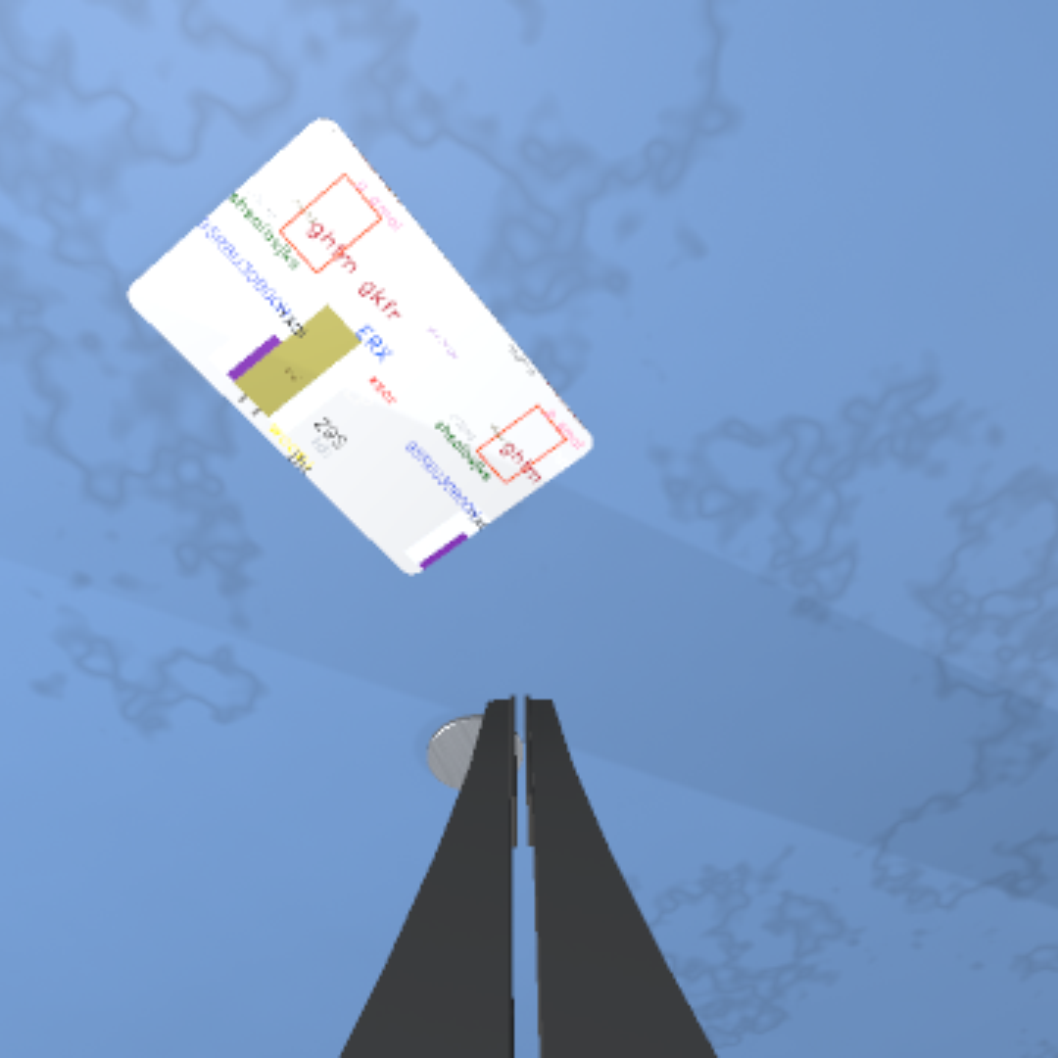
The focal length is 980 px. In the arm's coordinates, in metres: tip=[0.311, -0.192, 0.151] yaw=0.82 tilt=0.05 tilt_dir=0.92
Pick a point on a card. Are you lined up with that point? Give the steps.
Card: at (360, 351)
Going straight down, the gripper lands at: (488, 396)
Offset right in the image ≈ -0.025 m
Offset up in the image ≈ 0.011 m
Image right, in the arm's axes = (cos(yaw), sin(yaw)) = (cos(0.82), sin(0.82)) = (0.682, 0.731)
Image up, in the arm's axes = (-sin(yaw), cos(yaw)) = (-0.731, 0.682)
Move = offset right × image right + offset up × image up = -0.025 × (0.682, 0.731) + 0.011 × (-0.731, 0.682) = (-0.025, -0.011) m
New position = tip + move = (0.311, -0.192) + (-0.025, -0.011) = (0.286, -0.203) m
Length of the move = √((-0.025)² + (-0.011)²) = 0.027 m
Lined up (within 0.02 m)? 0.027 ≥ 0.02, so no
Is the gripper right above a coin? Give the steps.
Coin: at (456, 750)
Going straight down, the gripper lands at: (488, 396)
Offset right in the image ≈ -0.010 m
Offset up in the image ≈ -0.097 m
Image right, in the arm's axes = (cos(yaw), sin(yaw)) = (cos(0.82), sin(0.82)) = (0.682, 0.731)
Image up, in the arm's axes = (-sin(yaw), cos(yaw)) = (-0.731, 0.682)
Move = offset right × image right + offset up × image up = -0.010 × (0.682, 0.731) + (-0.097) × (-0.731, 0.682) = (0.064, -0.073) m
New position = tip + move = (0.311, -0.192) + (0.064, -0.073) = (0.375, -0.265) m
Length of the move = √(0.064² + (-0.073)²) = 0.097 m
Lined up (within 0.02 m)? 0.097 ≥ 0.02, so no
